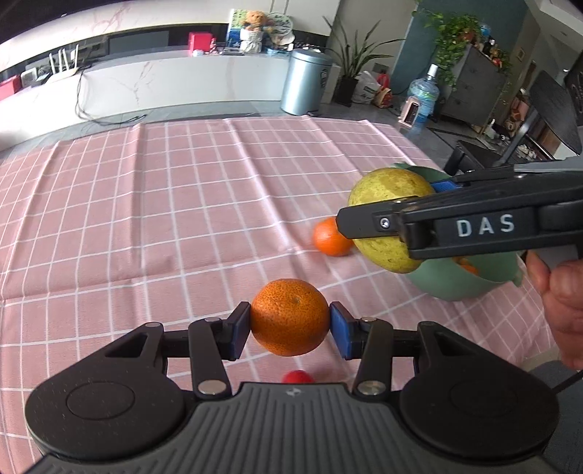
Out of the point at (370, 79) and the point at (131, 45), which is closer in?
the point at (131, 45)

How much distance separates the camera from the point at (216, 37)?
approximately 1.35 meters

Determine whether the point at (355, 72) is located at a distance greater than 0.9 meters from the camera. Return a boolean.
true

Who's closer to the camera, the point at (485, 72) or the point at (350, 411)?
the point at (350, 411)

